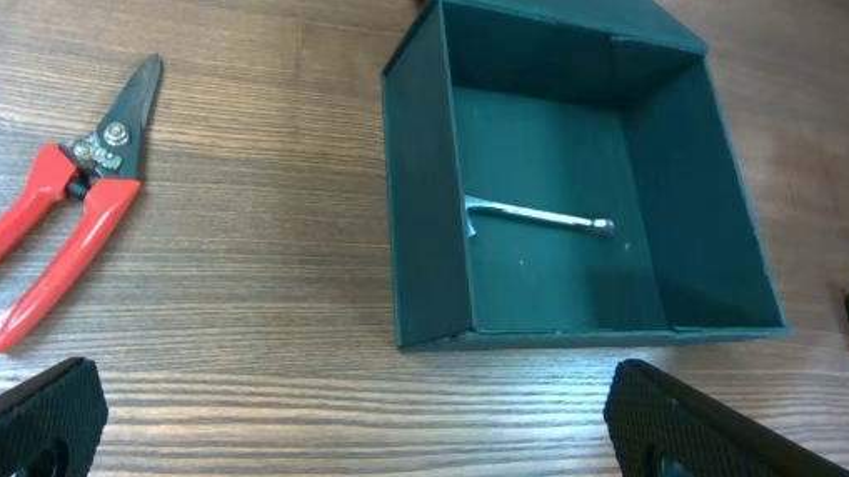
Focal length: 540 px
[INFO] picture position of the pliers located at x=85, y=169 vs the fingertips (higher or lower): higher
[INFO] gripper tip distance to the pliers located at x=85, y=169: 22.7 centimeters
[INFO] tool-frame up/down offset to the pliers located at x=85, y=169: 3.6 centimeters down
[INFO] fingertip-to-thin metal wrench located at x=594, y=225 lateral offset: 15.7 centimeters to the right
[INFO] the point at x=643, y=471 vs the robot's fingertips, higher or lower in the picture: lower
